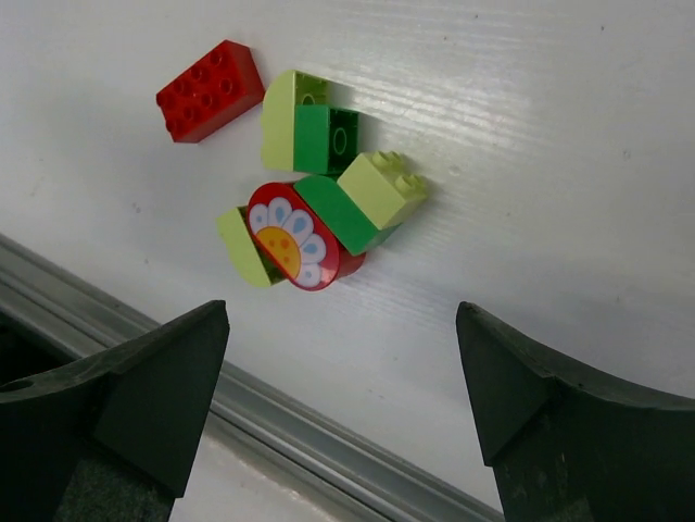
**Which way, right or left, should you tell someone standing in front of the camera and facing it to turn so the red lego at column 220, row 86 is straight ahead?**
Right

**Was the camera aimed too far left to have the red lego at column 220, row 86 centred?**
No

